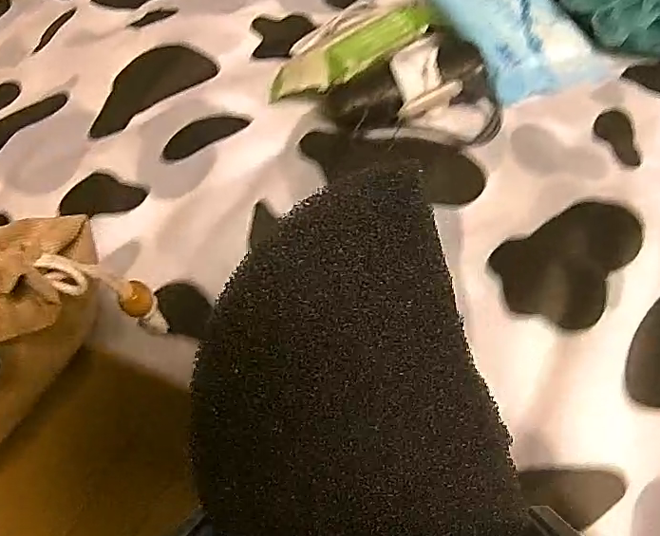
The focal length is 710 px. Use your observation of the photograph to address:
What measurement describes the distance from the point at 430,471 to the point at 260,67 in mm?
395

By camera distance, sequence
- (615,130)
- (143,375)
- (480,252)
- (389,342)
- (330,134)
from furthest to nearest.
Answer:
(330,134) → (615,130) → (480,252) → (143,375) → (389,342)

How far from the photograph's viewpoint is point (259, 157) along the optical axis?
0.407 metres

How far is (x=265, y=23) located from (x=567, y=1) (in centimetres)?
21.2

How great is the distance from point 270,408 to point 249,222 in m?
0.259

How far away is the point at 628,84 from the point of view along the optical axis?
405mm

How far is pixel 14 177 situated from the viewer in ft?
1.476

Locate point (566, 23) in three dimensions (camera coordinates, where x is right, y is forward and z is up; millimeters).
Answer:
(148, 423, 161)

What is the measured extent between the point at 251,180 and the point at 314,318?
0.907 feet

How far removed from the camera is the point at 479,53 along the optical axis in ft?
1.301

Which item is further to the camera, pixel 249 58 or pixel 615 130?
pixel 249 58

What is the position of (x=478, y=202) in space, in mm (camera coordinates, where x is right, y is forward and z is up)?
(75, 359, 34)

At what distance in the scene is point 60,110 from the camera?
1.575ft

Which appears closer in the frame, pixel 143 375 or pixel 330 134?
pixel 143 375

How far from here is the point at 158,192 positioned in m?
0.404

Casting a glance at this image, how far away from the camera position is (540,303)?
0.309 m

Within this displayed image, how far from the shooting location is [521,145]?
380 millimetres

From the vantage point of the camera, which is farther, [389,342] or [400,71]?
[400,71]

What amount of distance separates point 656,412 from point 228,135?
0.926 ft

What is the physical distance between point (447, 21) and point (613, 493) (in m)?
0.307

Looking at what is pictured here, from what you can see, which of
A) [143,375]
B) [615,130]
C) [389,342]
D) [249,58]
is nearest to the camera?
[389,342]

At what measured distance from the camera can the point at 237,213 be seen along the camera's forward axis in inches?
15.06

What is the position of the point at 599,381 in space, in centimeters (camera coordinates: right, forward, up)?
(11.6, 28.9, -4.8)
